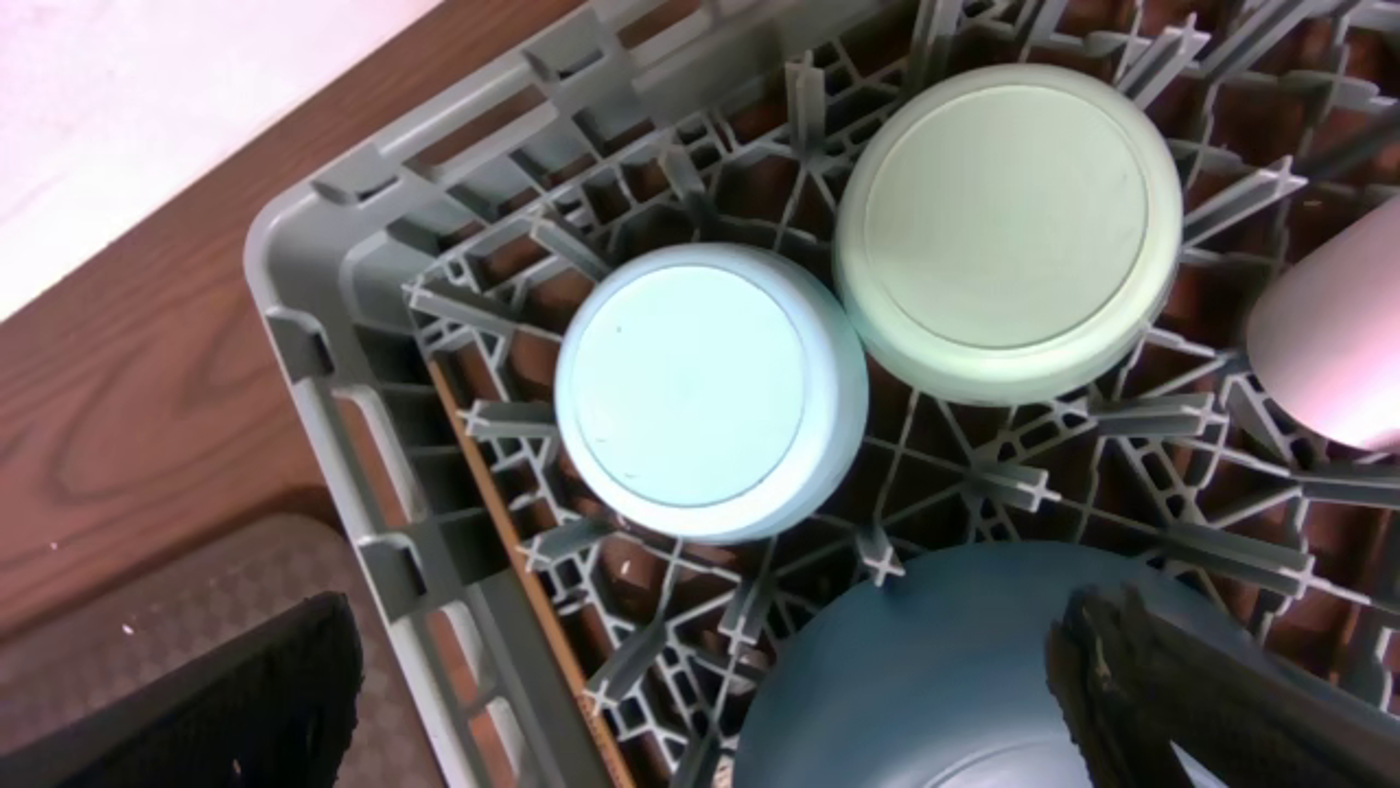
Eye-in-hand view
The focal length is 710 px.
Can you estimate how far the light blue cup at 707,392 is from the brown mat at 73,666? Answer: 0.406 meters
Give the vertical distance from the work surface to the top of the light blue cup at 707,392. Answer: 0.098 meters
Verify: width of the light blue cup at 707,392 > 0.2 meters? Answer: no
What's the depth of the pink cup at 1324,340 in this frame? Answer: 0.219 meters
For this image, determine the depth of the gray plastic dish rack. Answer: 0.344 meters
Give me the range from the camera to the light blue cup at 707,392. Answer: 0.233 meters
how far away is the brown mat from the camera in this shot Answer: 0.386 meters
